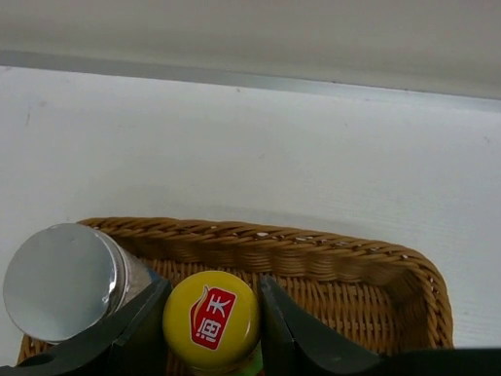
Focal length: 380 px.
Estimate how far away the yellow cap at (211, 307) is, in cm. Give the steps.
Real span ≈ 3.3 cm
Opposite edges: (211, 271), (211, 370)
Apparent span = 370 - 271 = 99 px
Distance = focal length * real span / apparent span = 380 * 3.3 / 99 = 12.7 cm
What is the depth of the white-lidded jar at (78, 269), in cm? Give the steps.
Real span ≈ 5.9 cm
Opposite edges: (14, 321), (114, 242)
Apparent span = sqrt((114 - 14)^2 + (321 - 242)^2) = 127 px
Distance = focal length * real span / apparent span = 380 * 5.9 / 127 = 17.7 cm
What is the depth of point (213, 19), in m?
0.372
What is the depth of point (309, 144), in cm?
37.8
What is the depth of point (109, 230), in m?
0.294
